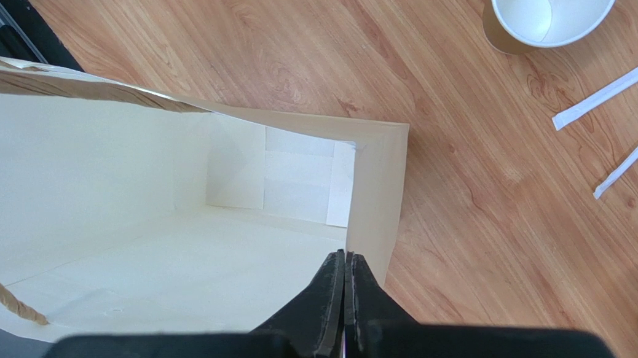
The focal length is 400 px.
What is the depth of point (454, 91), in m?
0.388
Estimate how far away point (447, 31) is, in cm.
37.9
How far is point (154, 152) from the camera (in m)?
0.336
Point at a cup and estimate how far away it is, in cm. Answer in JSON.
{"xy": [530, 22], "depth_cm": 36.4}
